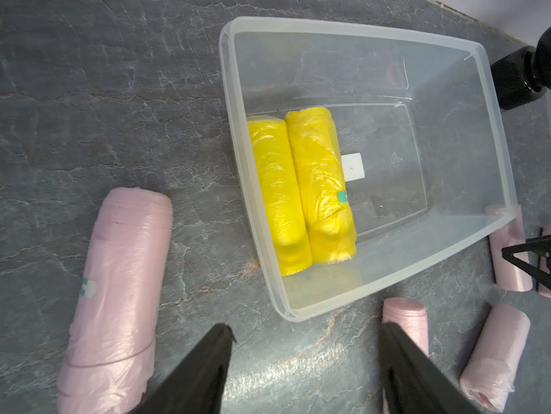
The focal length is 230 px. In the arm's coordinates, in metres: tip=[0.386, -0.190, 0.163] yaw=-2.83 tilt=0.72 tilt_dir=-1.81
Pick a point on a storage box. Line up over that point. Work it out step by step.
Storage box: at (396, 143)
Spot straight below the gripper: (237, 277)
Gap right in the picture ≈ 0.214 m
Gap up in the picture ≈ 0.159 m
Picture right, in the arm's axes = (cos(yaw), sin(yaw)) = (cos(-2.83), sin(-2.83)) = (-0.952, -0.307)
Picture up, in the arm's axes = (-sin(yaw), cos(yaw)) = (0.307, -0.952)
Move = gap right × picture right + gap up × picture up = 0.214 × (-0.952, -0.307) + 0.159 × (0.307, -0.952) = (-0.155, -0.217) m
Target = tip + move = (0.386, -0.190) + (-0.155, -0.217) = (0.231, -0.407) m
Distance to move = √((-0.155)² + (-0.217)²) = 0.267 m
Already lined up (within 0.02 m)? 0.267 ≥ 0.02, so no
